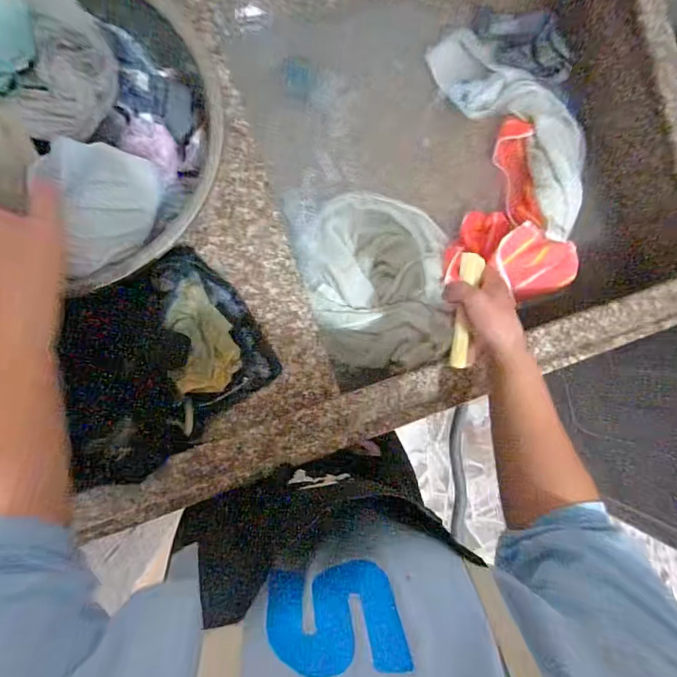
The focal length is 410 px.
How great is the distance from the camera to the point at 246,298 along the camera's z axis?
527 mm

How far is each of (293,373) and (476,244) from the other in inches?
14.39

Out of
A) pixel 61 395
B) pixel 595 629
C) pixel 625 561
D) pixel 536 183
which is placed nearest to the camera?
pixel 595 629

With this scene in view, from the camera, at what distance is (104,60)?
1.347 ft

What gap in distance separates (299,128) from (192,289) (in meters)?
0.336

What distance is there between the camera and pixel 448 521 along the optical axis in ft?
4.402

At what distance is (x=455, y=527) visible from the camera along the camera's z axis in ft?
4.380

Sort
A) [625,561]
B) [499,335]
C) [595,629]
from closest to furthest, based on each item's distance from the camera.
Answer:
[595,629] < [625,561] < [499,335]

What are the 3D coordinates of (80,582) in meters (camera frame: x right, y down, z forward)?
(-0.183, 0.173, 0.294)

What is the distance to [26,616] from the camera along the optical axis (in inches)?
10.19

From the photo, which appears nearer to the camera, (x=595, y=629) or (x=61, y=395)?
(x=595, y=629)

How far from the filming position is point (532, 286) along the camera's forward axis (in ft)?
2.015

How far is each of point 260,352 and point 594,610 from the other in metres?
0.409

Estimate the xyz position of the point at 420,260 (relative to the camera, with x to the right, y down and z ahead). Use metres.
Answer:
(0.131, -0.124, 0.648)

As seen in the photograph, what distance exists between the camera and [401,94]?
2.296ft

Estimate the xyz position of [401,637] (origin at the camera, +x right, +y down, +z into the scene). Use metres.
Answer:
(0.033, 0.160, 0.212)

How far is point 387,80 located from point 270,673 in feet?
2.581

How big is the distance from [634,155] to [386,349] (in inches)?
19.27

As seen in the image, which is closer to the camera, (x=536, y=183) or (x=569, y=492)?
(x=569, y=492)

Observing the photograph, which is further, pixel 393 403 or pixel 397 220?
pixel 397 220

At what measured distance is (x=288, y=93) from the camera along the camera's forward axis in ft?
2.138

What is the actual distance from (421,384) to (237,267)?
0.276 metres

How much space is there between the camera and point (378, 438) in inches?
19.07
